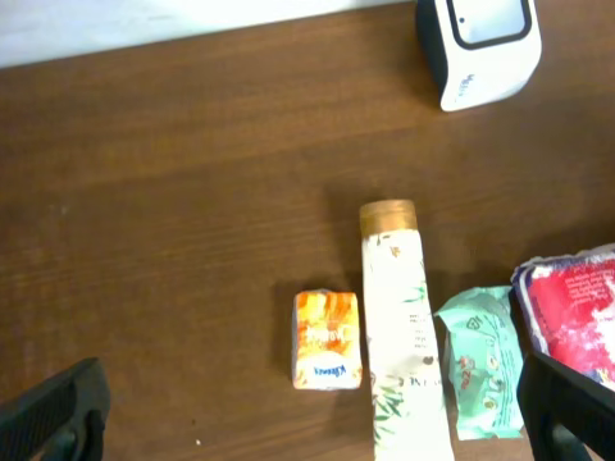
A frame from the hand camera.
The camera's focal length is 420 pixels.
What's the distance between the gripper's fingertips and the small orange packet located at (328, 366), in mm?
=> 248 millimeters
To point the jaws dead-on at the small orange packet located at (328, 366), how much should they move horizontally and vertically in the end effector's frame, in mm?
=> right: 10 millimeters, down: 171 millimeters
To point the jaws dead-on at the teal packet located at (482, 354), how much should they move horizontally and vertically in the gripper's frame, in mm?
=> right: 125 millimeters, down: 148 millimeters
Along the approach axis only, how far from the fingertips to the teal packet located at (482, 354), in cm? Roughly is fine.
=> 17 centimeters
